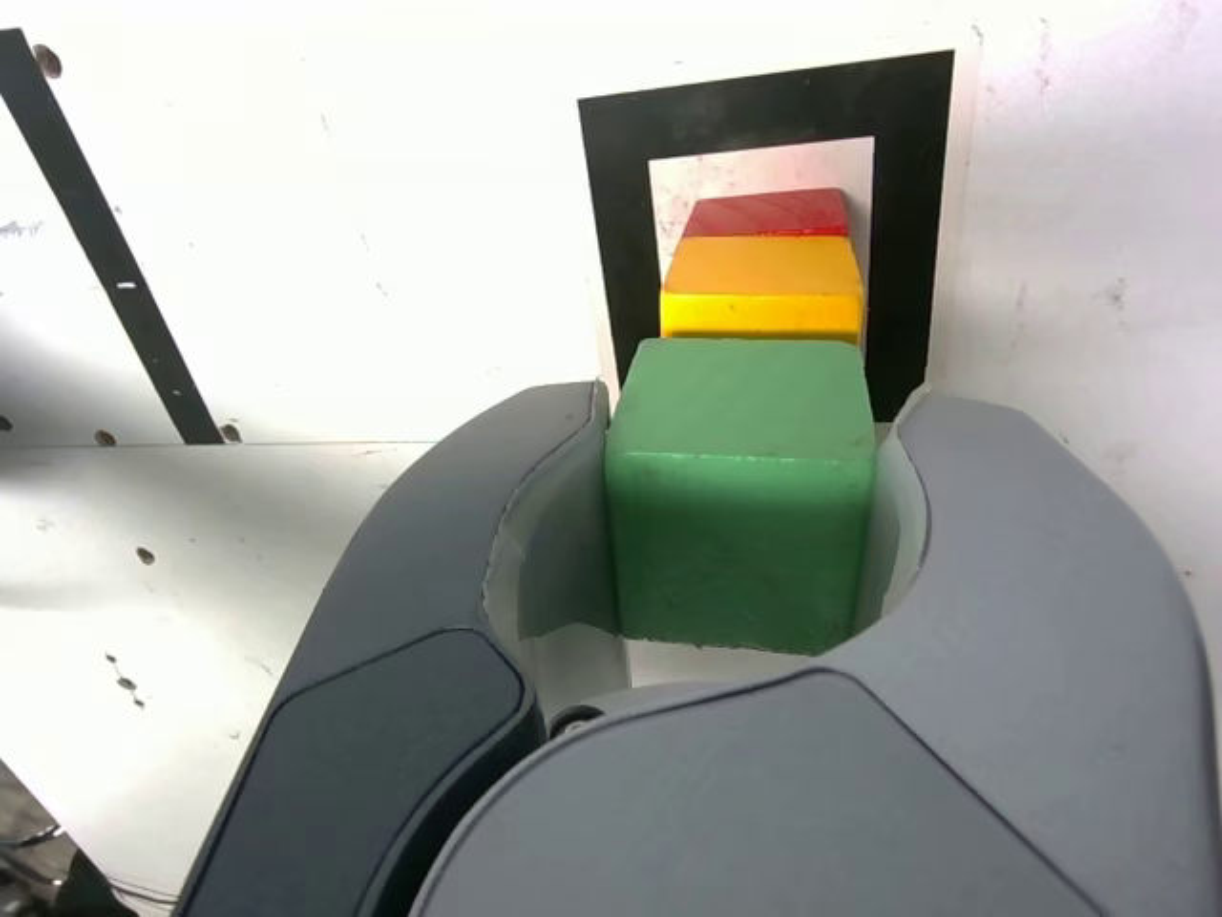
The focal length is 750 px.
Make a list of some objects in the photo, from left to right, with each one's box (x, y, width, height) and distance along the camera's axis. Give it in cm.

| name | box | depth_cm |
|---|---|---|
| yellow block | [661, 237, 202, 107] | 15.0 |
| red block | [684, 189, 164, 48] | 18.9 |

